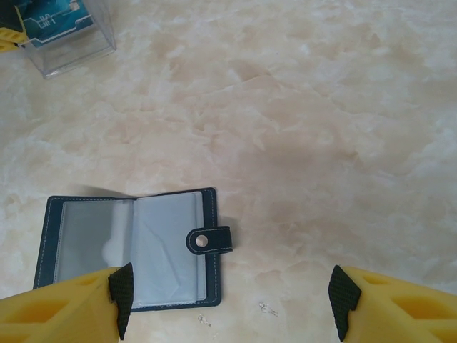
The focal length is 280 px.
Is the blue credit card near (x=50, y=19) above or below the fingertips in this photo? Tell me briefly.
The blue credit card near (x=50, y=19) appears above the fingertips in the photo.

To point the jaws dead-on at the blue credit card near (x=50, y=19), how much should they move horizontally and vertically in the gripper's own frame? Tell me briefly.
Move 23.7 centimeters to the left and 9.7 centimeters up.

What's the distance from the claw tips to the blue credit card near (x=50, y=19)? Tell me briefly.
43.8 centimeters in a straight line.

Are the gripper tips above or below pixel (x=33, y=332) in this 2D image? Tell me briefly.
In the 2D image, the gripper tips are above pixel (x=33, y=332).

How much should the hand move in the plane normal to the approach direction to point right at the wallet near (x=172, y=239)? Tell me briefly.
Shift 5.0 centimeters to the left and 8.8 centimeters down.

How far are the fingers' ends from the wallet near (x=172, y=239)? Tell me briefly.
16.5 centimeters.

